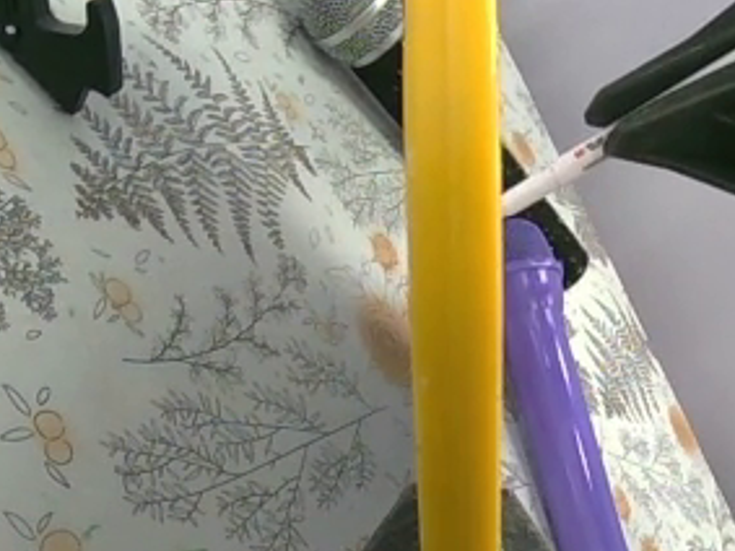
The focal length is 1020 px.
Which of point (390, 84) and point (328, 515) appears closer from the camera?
point (328, 515)

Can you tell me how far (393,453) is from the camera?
420 millimetres

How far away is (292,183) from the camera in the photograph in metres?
0.46

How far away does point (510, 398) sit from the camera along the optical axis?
0.52 meters

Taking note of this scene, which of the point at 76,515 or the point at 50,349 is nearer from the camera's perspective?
the point at 76,515

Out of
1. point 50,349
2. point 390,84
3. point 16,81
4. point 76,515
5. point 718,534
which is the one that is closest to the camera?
point 76,515

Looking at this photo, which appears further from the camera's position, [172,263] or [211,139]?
[211,139]

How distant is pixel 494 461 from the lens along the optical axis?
0.260 ft

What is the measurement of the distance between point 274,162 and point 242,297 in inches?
3.42

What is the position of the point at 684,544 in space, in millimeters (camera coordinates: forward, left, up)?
(634, -206, -175)

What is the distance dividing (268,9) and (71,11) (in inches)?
5.75

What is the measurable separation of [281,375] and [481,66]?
322 millimetres

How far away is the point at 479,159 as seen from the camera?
71mm

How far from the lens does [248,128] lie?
452mm

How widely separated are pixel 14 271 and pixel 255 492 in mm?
103

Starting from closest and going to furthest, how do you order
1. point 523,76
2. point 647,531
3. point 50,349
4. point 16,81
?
1. point 50,349
2. point 16,81
3. point 647,531
4. point 523,76

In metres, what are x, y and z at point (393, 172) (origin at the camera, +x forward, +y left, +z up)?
(0.547, -0.015, 0.053)

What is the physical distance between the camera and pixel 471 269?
0.07 metres

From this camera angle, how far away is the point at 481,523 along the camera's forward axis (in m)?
0.08

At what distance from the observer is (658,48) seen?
0.81 m

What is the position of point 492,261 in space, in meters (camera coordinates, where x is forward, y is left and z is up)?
(0.073, -0.009, 0.001)

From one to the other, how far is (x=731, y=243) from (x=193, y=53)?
0.49 meters
